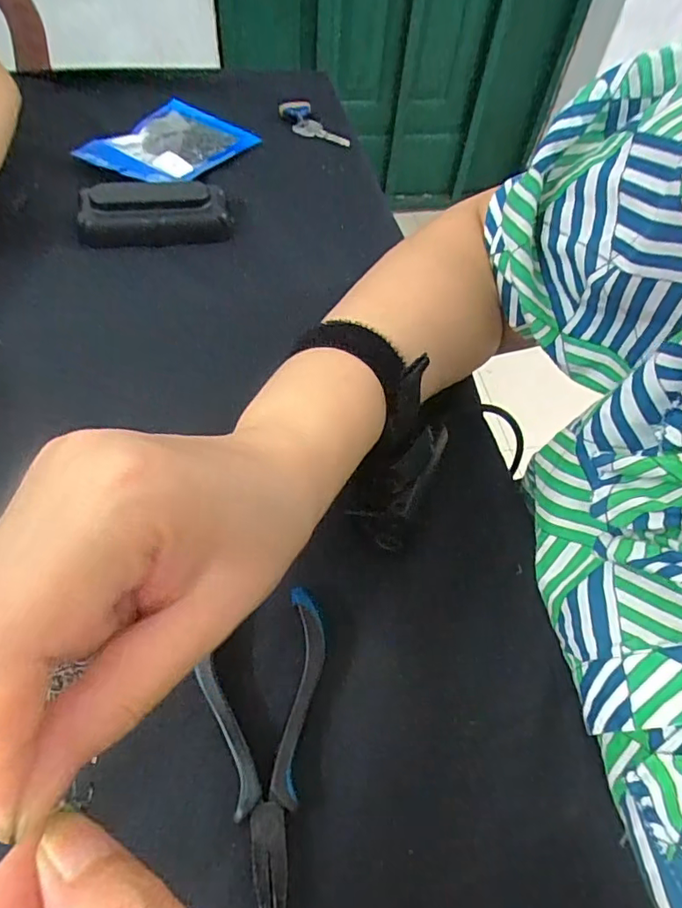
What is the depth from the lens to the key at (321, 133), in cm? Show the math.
Edge pixels: (292, 126), (349, 140)
True span parallel to the image plane ≈ 5.7 cm
Span in the image = √((349 - 292)² + (140 - 126)²) = 59 px
Focal length ≈ 530 px
Distance = focal length × true span / span in the image = 530 × 5.7 / 59 = 51.2 cm
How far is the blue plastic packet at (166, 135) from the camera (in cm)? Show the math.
Edge pixels: (72, 154), (260, 140)
True span parallel to the image plane ≈ 16.6 cm
Span in the image = √((260 - 72)² + (154 - 140)²) = 189 px
Distance = focal length × true span / span in the image = 530 × 16.6 / 189 = 46.6 cm
